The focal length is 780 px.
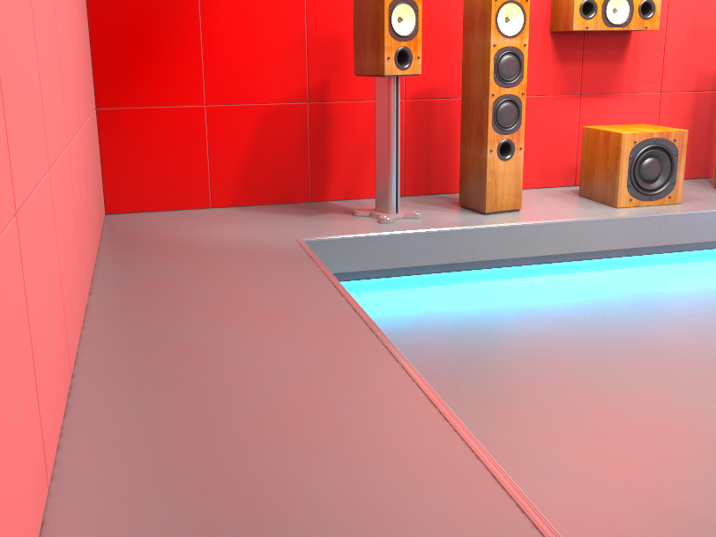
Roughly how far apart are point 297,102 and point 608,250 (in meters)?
1.69

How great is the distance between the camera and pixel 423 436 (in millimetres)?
1575

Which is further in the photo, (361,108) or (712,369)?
(361,108)

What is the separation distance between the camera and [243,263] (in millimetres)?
2855

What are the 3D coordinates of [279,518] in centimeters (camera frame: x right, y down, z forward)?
(-13, 41, 131)

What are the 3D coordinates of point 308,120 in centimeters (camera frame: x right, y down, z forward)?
(-25, -73, 385)

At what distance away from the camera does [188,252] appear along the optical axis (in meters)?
3.01

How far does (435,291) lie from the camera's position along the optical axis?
10.9 feet

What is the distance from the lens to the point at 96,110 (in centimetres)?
358

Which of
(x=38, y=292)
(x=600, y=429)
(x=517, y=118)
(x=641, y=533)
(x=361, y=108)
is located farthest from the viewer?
(x=361, y=108)

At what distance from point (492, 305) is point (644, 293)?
0.67 metres

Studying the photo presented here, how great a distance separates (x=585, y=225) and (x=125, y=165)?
2150 mm

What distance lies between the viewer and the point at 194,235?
328 cm

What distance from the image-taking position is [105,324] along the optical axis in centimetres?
223

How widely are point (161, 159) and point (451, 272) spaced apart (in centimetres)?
148

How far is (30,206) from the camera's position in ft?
4.64

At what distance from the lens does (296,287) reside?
2.55m

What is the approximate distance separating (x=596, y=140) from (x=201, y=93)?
1941 millimetres

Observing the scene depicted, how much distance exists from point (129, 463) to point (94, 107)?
7.98 feet

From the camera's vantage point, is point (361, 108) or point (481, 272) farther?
point (361, 108)

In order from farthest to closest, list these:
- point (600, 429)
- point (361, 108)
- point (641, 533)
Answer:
point (361, 108) > point (600, 429) > point (641, 533)

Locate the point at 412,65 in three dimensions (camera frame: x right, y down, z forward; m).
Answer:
(0.24, -0.88, 3.38)

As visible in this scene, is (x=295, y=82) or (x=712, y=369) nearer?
(x=712, y=369)
